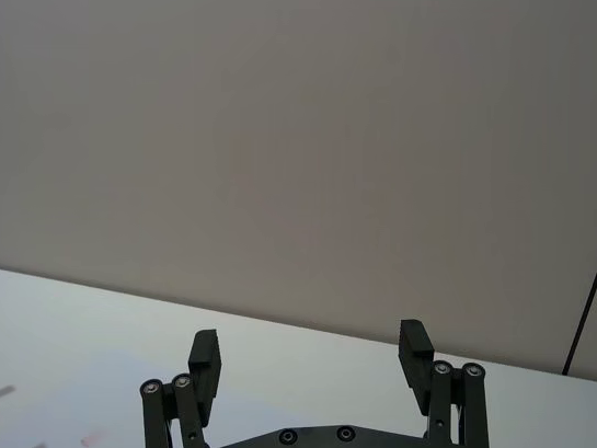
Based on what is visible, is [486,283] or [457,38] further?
[486,283]

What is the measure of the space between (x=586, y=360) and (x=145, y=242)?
1.555ft

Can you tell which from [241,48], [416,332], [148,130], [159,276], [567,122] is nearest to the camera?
[416,332]

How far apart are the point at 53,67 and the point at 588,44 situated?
0.490 meters

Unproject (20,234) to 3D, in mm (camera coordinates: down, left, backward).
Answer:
(14, 362, -554)

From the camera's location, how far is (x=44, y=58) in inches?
17.62

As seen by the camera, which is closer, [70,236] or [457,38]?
[457,38]

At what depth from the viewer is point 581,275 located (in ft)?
1.240

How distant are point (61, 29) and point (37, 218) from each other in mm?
235

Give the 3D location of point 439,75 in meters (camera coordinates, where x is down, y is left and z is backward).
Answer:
(-0.121, -0.115, -0.351)

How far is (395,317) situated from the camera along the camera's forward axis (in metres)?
0.444

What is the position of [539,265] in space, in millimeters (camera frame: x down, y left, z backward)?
(37, -216, -385)

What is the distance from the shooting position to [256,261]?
0.467 meters

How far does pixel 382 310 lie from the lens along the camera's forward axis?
0.446 m

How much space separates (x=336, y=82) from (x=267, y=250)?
184 millimetres

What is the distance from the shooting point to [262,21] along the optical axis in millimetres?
375

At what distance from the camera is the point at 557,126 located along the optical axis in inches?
13.43

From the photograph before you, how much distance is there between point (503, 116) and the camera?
0.349 meters

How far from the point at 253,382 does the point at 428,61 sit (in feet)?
1.062

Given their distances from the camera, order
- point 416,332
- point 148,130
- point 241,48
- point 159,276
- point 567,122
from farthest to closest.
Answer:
point 159,276, point 148,130, point 241,48, point 567,122, point 416,332

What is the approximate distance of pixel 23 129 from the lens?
1.607ft

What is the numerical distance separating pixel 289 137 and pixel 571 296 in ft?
0.966

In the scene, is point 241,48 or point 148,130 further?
point 148,130
